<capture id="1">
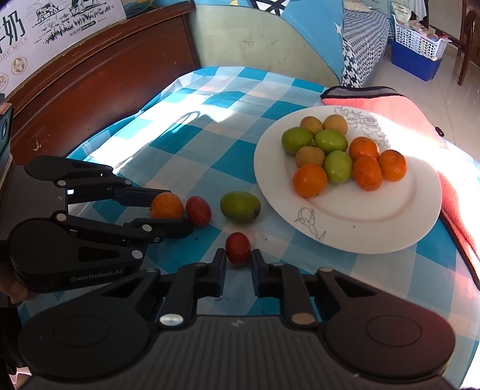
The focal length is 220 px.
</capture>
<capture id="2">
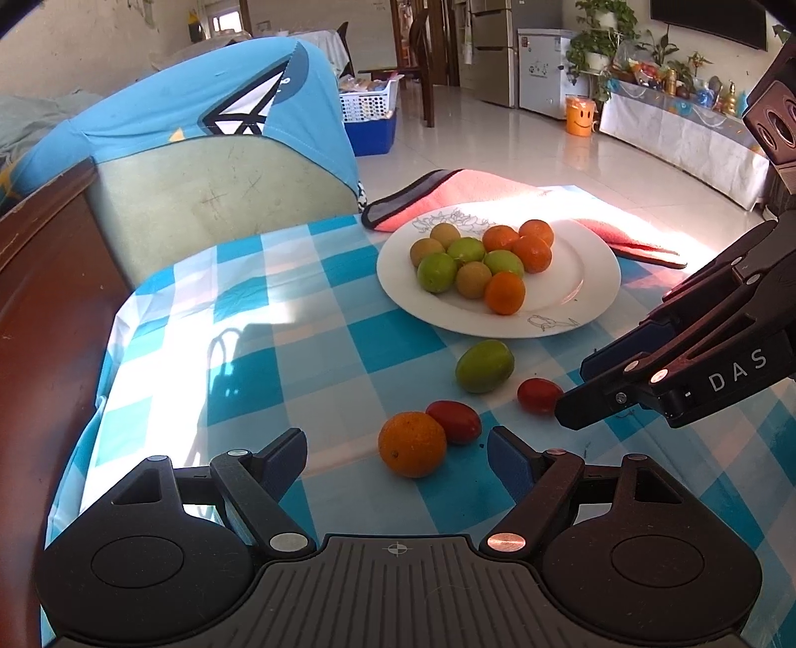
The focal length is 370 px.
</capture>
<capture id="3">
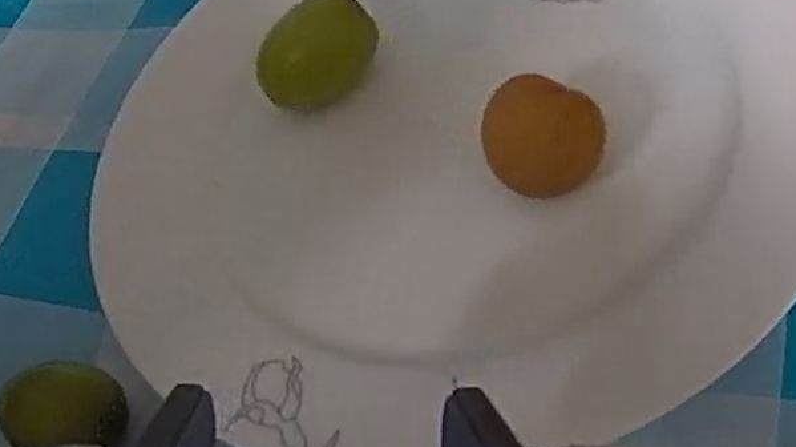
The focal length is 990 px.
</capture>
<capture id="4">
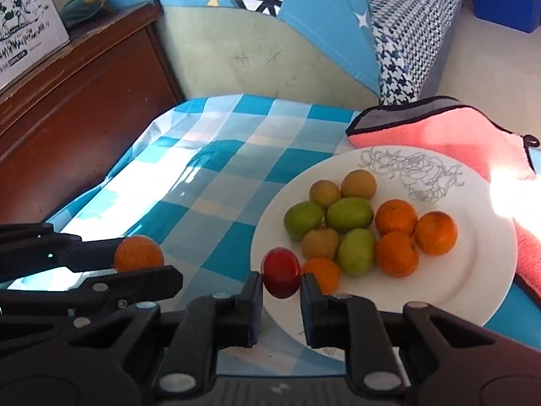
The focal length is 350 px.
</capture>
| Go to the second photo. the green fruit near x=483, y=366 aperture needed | 3.6 cm. |
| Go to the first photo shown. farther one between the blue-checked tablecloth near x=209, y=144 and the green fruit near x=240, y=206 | The blue-checked tablecloth. |
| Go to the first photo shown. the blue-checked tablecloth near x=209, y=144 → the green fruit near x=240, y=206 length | 12.3 cm. |
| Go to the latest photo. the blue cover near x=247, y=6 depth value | 37.7 cm. |
